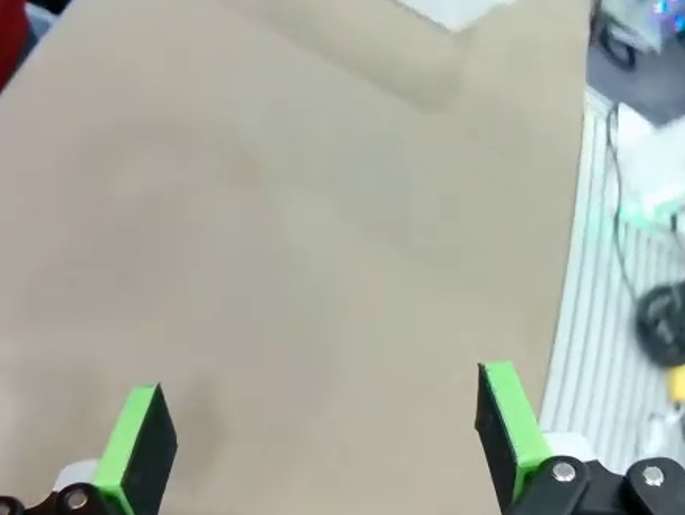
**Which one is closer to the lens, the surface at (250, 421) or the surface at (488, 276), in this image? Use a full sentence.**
The nearer to the camera, of the surface at (250, 421) and the surface at (488, 276), is the surface at (250, 421).

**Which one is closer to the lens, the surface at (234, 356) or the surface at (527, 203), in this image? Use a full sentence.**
The nearer to the camera, of the surface at (234, 356) and the surface at (527, 203), is the surface at (234, 356).

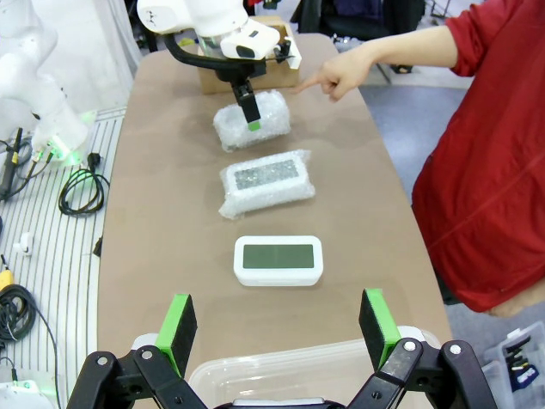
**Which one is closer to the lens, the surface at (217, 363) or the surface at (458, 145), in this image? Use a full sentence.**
The nearer to the camera, of the surface at (217, 363) and the surface at (458, 145), is the surface at (217, 363).

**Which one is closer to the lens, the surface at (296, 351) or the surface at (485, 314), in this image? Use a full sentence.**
The nearer to the camera, of the surface at (296, 351) and the surface at (485, 314), is the surface at (296, 351).

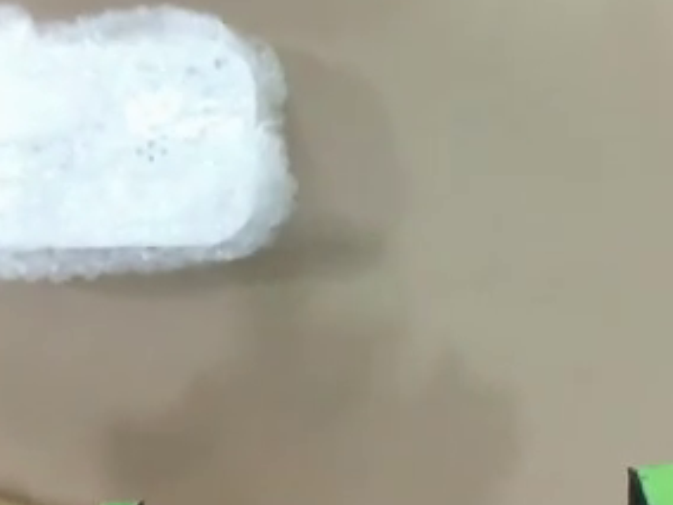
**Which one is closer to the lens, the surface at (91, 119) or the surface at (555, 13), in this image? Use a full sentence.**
The nearer to the camera, of the surface at (91, 119) and the surface at (555, 13), is the surface at (91, 119).

